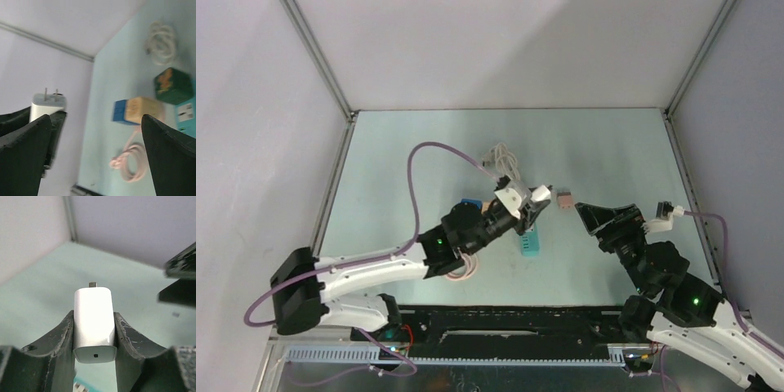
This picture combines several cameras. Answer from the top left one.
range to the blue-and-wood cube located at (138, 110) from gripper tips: 11 inches
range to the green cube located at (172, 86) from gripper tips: 9 inches
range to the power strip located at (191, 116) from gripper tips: 11 inches
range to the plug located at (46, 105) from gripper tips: 3 inches
